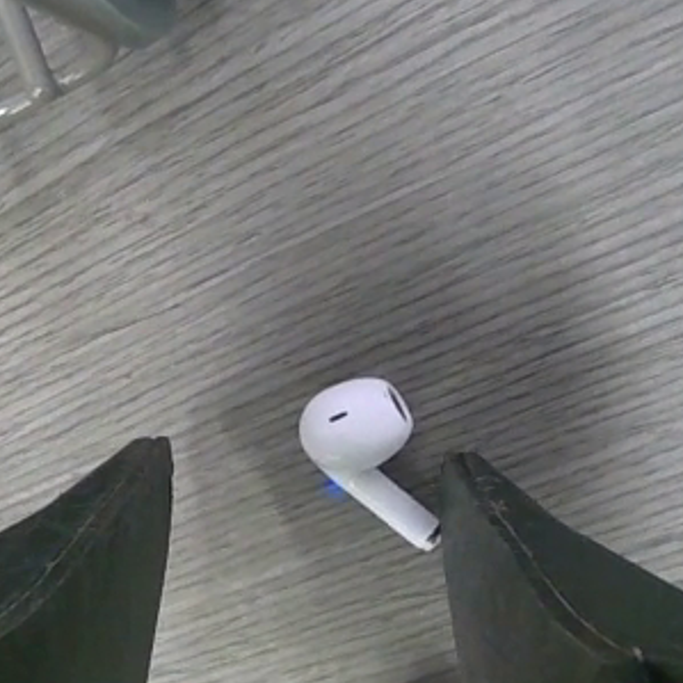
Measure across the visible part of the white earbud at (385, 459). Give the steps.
Actual size ≈ 1.5 cm
Opposite edges: (353, 495), (412, 429)
Size in pixels = sqrt((412 - 353)^2 + (495 - 429)^2) = 89 px
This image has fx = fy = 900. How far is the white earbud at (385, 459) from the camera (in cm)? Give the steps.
Distance = focal length * actual size / size in pixels = 900 * 1.5 / 89 = 15.2 cm
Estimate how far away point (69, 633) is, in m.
0.092
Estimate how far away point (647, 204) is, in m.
0.137
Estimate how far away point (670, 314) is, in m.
0.138
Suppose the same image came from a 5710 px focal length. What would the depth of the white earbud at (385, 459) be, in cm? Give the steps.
Distance = focal length * actual size / size in pixels = 5710 * 1.5 / 89 = 96.2 cm
